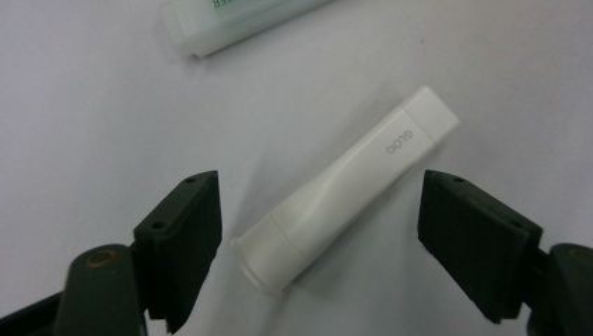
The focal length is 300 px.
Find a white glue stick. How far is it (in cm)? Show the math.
Position in the image: (343, 189)
Edges: (247, 277), (438, 98)
Size in the image = sqrt((438 - 247)^2 + (277 - 98)^2) = 262 px
Real size ≈ 8.8 cm
Distance = focal length * real size / size in the image = 300 * 8.8 / 262 = 10.1 cm
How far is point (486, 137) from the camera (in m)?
0.119
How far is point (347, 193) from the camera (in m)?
0.102
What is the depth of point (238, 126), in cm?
12.6
